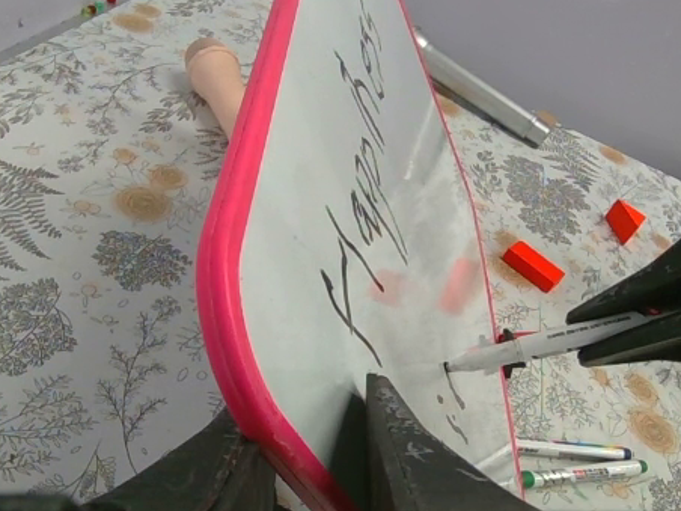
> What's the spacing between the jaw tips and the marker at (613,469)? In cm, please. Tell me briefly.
Distance from the claw tips to the marker at (613,469) is estimated at 34.8 cm.
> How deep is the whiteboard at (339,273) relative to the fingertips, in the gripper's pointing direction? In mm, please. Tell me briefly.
Along the tool axis, the whiteboard at (339,273) sits beyond the tool tip by 28 mm.
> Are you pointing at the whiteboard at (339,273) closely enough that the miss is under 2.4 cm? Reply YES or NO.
YES
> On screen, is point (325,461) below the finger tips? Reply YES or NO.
YES.
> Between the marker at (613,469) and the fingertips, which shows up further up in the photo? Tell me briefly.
The fingertips are further up in the photo.
